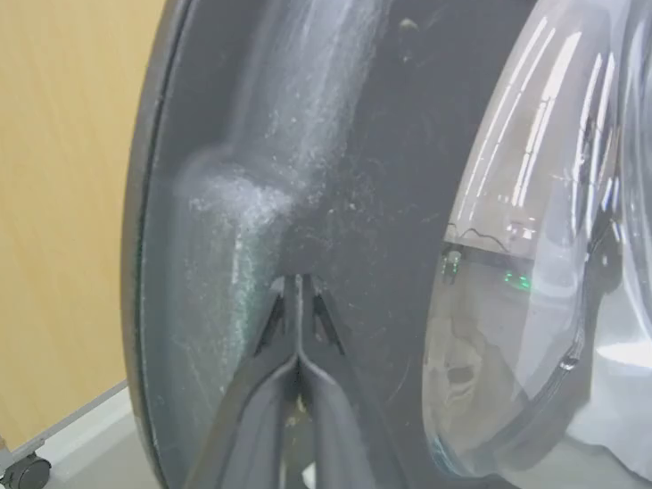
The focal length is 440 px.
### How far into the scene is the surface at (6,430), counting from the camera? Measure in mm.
It's roughly 672 millimetres from the lens.

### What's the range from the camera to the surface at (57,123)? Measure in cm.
Approximately 66.0 centimetres.

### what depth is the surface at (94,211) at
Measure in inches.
28.9 inches or so.

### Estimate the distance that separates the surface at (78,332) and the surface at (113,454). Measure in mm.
Just about 229 millimetres.

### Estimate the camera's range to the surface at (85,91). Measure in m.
0.686 metres, roughly.

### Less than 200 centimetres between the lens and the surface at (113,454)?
Yep.

